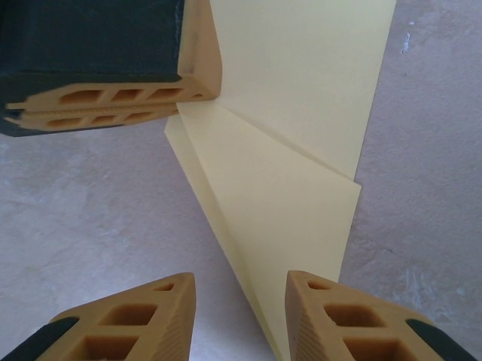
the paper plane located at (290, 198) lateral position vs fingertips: Right by 23 mm.
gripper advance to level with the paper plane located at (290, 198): 54 mm.
